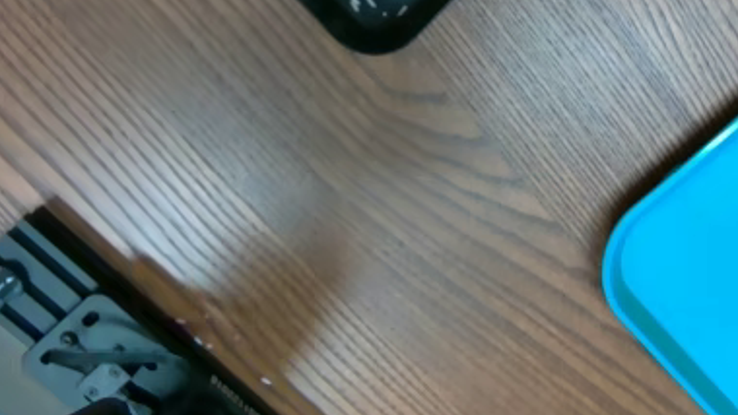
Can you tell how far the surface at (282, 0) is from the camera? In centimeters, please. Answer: 32.2 centimeters, roughly.
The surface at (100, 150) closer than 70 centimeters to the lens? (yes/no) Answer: Yes.
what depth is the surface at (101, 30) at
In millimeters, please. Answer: It's roughly 335 millimeters from the lens.
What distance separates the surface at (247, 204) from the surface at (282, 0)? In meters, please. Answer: 0.110 meters or so.
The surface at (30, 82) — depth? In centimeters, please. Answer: It's about 34.7 centimeters away.
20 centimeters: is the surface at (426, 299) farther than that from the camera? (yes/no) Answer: Yes.
